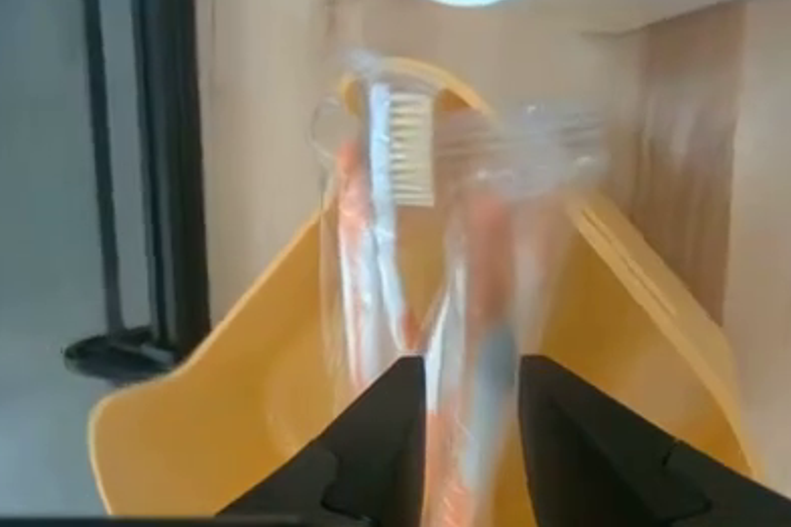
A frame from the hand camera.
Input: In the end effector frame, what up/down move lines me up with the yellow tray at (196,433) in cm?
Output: 8.8cm down
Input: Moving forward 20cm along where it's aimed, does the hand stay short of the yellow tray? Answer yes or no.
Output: no
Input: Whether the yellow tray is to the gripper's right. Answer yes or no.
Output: no
